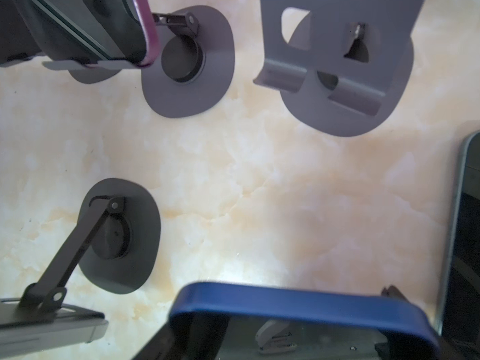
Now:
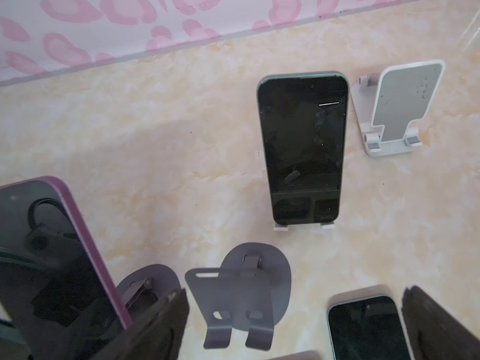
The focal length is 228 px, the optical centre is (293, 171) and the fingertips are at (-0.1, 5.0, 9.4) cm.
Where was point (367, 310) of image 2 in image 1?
out of view
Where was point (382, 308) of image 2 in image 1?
out of view
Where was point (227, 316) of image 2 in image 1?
[305, 45]
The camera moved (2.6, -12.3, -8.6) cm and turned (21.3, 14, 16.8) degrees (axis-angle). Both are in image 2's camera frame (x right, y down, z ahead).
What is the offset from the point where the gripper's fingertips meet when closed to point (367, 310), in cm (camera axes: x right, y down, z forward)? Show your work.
Same point in image 1: out of view, so can't triangulate
Depth ≈ 22.7 cm
Right of the camera ≈ 7.4 cm
Down from the camera ≈ 13.0 cm
Offset = (right, down, depth) - fingertips = (7.4, 13.0, 22.7) - (-0.1, 5.0, 9.4) = (7.5, 8.0, 13.3) cm
Between the fingers? no
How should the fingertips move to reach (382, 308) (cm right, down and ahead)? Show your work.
Same point in image 1: out of view, so can't triangulate
Depth ≈ 22.6 cm
Right of the camera ≈ 8.9 cm
Down from the camera ≈ 12.8 cm
Offset = (right, down, depth) - fingertips = (8.9, 12.8, 22.6) - (-0.1, 5.0, 9.4) = (9.0, 7.8, 13.2) cm
Between the fingers? no
